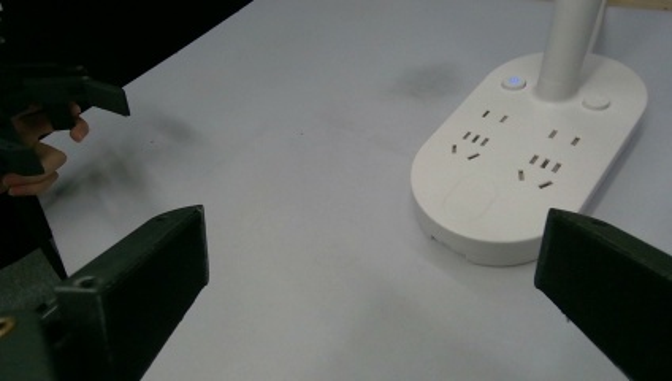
Q: Estimate how far from the lens the lit button at 514,81 is.
A: 9.5 inches.
Q: Checking: how far is the spot at pixel 584,129 from my camera right now?
A: 8.0 inches.
Q: Does the spot at pixel 577,350 lie beyond 11 inches of the camera? (Y/N)
A: N.
Q: Estimate the distance between the camera and the spot at pixel 525,73.
A: 9.6 inches.
Q: The spot at pixel 439,265 closer than 4 inches to the lens? (Y/N)
A: N.
Q: please estimate depth for the spot at pixel 198,257
A: 3.4 inches.
